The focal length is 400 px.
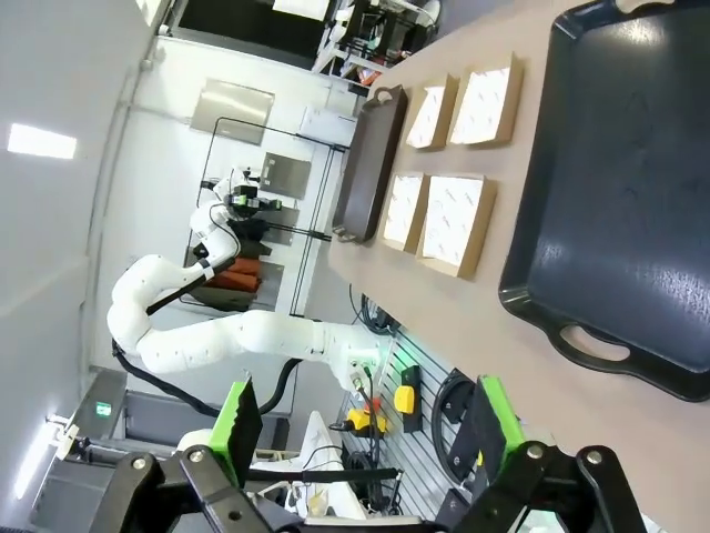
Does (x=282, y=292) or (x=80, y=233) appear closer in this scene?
(x=80, y=233)

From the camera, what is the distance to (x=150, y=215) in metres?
3.650

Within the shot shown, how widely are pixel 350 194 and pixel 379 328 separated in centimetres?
38.0

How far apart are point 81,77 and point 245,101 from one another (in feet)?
5.972

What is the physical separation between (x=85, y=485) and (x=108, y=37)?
3517mm

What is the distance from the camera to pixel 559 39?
40.0cm

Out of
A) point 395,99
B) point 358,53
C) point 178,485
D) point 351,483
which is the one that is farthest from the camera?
point 358,53

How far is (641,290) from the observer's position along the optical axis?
297 millimetres

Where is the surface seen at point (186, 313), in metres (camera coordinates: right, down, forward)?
(-1.795, 0.396, 4.003)

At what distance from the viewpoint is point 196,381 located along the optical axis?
4171mm

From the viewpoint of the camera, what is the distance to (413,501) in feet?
2.608

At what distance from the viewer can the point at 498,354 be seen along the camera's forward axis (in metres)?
0.472

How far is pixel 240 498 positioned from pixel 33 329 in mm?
3226

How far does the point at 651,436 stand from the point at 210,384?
452.5 cm

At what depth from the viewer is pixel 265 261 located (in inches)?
165.21

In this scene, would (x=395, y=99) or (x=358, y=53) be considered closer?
(x=395, y=99)

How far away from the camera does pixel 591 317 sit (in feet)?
1.137

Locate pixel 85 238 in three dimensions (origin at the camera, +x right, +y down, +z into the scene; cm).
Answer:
(-247.3, -34.8, 309.7)

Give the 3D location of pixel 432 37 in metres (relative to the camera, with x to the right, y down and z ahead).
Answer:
(0.552, -1.738, 2.540)

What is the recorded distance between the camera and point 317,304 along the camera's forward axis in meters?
4.113

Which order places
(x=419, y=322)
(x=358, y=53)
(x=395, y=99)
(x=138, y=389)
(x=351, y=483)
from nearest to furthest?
(x=419, y=322), (x=395, y=99), (x=351, y=483), (x=358, y=53), (x=138, y=389)

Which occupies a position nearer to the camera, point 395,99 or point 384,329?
point 395,99

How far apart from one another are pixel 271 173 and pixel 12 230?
2.637 meters
